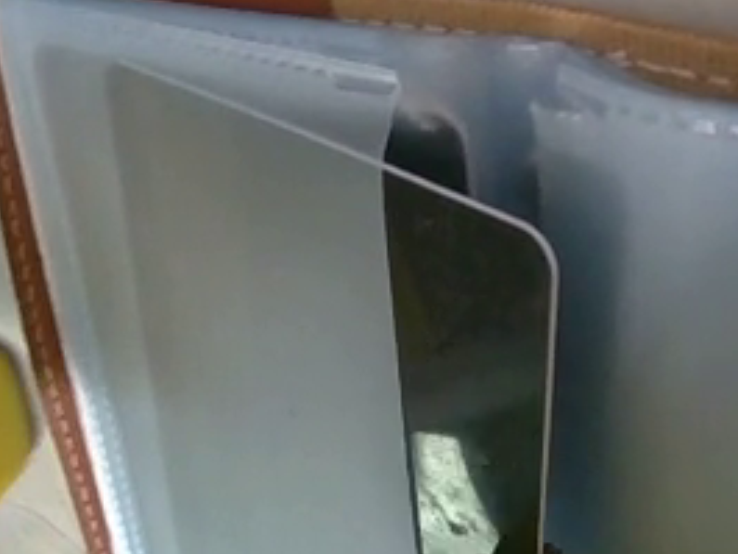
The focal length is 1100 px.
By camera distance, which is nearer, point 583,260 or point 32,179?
point 583,260

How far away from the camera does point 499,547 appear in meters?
0.095

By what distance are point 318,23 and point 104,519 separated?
0.084 metres

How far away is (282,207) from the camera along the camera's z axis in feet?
0.327

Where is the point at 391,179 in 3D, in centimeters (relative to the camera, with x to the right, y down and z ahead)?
(0.2, -0.8, 8.7)

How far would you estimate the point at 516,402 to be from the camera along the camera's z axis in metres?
0.087

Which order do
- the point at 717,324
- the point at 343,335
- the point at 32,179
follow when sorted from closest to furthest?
the point at 717,324, the point at 343,335, the point at 32,179

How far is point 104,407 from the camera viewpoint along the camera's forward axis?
0.138m

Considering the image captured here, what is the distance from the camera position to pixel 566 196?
0.083 metres

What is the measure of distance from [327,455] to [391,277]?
26 millimetres

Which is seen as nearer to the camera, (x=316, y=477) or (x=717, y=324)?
(x=717, y=324)

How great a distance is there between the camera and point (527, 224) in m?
0.086

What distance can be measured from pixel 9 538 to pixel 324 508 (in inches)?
4.41

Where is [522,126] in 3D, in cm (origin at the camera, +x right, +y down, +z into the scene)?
(1.2, -1.2, 8.3)

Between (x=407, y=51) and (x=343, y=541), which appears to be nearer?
(x=407, y=51)

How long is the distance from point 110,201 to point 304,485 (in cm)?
3.6

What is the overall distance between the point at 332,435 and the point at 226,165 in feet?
0.093

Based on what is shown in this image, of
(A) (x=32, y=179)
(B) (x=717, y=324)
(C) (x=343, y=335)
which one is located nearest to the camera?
(B) (x=717, y=324)

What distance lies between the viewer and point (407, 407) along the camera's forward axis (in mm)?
98

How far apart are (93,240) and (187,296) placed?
0.58 inches

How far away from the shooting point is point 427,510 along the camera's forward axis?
0.101 meters

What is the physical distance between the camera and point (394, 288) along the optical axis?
9.3 cm

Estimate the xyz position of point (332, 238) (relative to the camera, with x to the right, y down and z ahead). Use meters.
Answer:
(-0.003, -0.003, 0.097)
